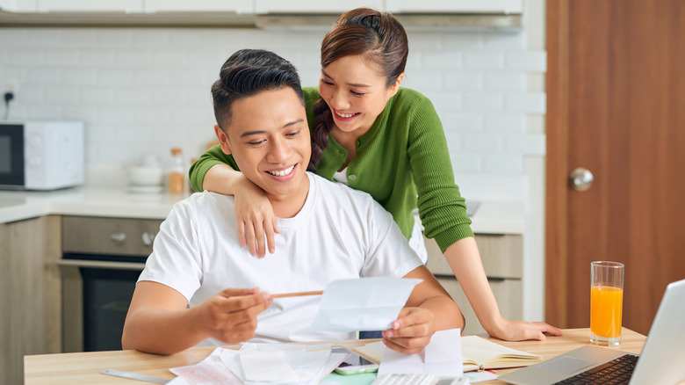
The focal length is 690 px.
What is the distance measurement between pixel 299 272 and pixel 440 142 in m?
0.47

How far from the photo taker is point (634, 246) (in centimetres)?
298

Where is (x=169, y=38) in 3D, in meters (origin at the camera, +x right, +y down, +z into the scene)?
(-0.81, -0.72, 3.22)

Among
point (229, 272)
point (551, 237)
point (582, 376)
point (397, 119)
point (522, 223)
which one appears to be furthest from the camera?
point (551, 237)

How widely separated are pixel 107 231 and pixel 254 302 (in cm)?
183

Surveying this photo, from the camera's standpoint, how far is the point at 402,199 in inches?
70.6

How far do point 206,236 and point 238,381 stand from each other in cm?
44

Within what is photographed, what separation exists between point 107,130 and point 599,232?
2328 mm

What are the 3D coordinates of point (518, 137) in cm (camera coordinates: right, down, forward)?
(76, -24, 298)

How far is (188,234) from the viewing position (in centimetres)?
146

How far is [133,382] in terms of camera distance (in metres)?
1.12

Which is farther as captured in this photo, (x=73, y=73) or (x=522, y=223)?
(x=73, y=73)

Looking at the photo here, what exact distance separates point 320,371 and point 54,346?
6.67 feet

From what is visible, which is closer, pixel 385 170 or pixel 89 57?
pixel 385 170

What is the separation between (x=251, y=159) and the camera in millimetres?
1438

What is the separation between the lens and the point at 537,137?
9.74 feet

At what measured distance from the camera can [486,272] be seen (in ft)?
8.14

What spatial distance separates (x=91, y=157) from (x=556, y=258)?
2.22m

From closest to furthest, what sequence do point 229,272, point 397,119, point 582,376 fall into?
point 582,376 → point 229,272 → point 397,119

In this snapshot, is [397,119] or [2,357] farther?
[2,357]

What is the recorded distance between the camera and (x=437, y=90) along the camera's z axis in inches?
119

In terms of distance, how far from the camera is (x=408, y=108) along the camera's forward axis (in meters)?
1.71

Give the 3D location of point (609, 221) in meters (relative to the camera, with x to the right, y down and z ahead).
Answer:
(1.17, 0.13, 3.00)
